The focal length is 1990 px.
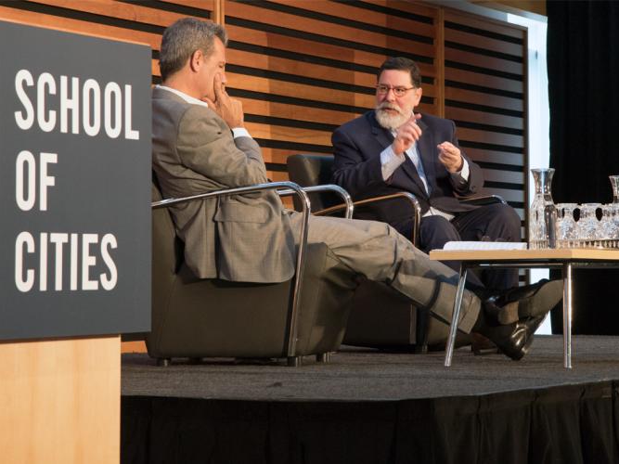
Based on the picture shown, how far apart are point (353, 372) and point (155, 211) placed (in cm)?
76

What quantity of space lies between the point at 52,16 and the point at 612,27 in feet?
16.1

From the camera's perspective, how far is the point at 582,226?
6173mm

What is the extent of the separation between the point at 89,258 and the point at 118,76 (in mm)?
240

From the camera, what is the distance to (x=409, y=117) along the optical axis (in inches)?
333

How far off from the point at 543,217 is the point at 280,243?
0.84 metres

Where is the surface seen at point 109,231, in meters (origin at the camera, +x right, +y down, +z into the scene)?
(-0.26, 0.00, 2.56)

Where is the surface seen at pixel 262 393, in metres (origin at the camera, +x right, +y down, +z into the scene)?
(-0.10, 0.35, 4.33)

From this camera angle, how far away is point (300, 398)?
155 inches

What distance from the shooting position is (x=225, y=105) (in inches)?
243

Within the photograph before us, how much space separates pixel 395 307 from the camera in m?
7.14

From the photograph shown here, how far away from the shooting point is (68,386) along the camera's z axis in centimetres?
251

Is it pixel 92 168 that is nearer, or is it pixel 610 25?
pixel 92 168

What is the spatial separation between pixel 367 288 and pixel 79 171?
15.7ft

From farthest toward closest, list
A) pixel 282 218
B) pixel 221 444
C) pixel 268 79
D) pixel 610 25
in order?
pixel 610 25 > pixel 268 79 > pixel 282 218 > pixel 221 444

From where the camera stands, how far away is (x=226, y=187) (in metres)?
5.84

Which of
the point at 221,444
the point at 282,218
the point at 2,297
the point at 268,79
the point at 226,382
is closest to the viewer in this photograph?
the point at 2,297

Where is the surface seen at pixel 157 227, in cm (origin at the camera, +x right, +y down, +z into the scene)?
(-44, -1, 571)

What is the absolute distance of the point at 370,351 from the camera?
25.0ft

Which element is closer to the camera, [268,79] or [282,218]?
[282,218]

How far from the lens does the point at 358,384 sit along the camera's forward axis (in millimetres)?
4727

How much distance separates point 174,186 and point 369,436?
220 cm

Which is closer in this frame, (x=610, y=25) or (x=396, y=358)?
(x=396, y=358)
